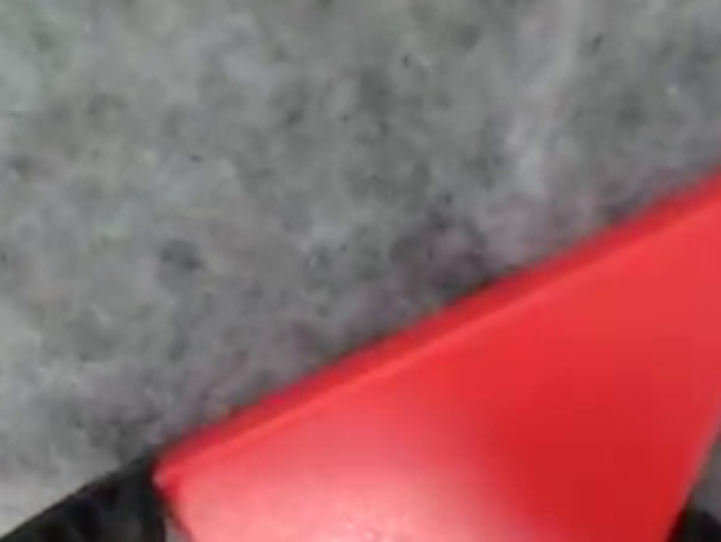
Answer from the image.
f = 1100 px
Based on this photo, what's the distance between the surface at <587, 388> and the flat red triangle at <491, 477>, in cm? Digits only. -> 1.2
Based on this photo, what's the distance between the surface at <462, 20> and the surface at <317, 356>, in cm? Digits only. -> 3.5
Based on this photo, what's the distance between the surface at <99, 408> and the surface at <398, 427>, in cm? Digits only. -> 3.2
Based on this photo, what's the distance between the surface at <526, 138> and the surface at <231, 305>, in cm? Digits only. -> 3.2
Along the viewing direction, how far away is the surface at <587, 388>, in cm? Digits only. -> 10.2
How far back from the lens is the surface at <231, 305>, in cm? Digits only. -> 11.0
Estimate the distance between the camera and the flat red triangle at <491, 477>. Use cm. Digits only. -> 10.5
